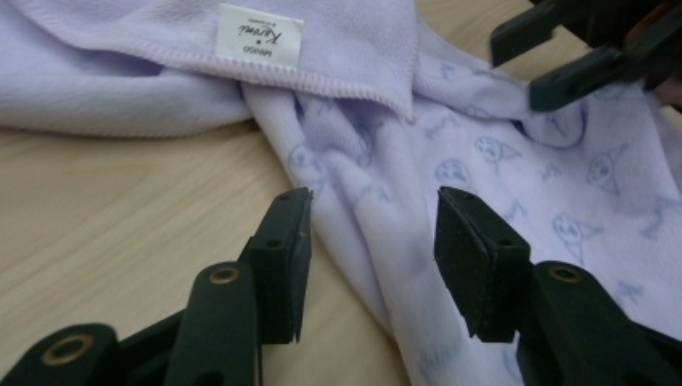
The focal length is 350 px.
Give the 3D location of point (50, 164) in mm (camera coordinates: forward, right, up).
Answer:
(118, -99, 10)

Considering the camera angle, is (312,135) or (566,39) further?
(566,39)

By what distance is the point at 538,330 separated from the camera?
6.4 cm

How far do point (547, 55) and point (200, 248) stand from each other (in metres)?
0.350

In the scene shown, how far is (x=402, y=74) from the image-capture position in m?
0.172

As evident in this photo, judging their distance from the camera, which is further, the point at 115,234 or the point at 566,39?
the point at 566,39

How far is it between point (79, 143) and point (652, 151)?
0.264 metres

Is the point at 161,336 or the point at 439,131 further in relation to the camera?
the point at 439,131

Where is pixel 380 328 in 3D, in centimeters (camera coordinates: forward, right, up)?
(12.8, 1.4, -5.0)

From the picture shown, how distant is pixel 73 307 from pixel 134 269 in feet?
0.059

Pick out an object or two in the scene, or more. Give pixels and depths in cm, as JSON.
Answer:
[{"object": "white label", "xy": [261, 32], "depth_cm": 14.4}]

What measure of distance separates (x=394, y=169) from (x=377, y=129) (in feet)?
0.092

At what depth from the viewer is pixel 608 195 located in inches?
7.46

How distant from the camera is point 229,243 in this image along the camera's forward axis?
0.410 ft

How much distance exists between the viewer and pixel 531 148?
0.207m

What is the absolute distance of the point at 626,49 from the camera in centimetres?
17.3

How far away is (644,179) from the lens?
0.595 ft

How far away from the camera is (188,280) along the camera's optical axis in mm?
114
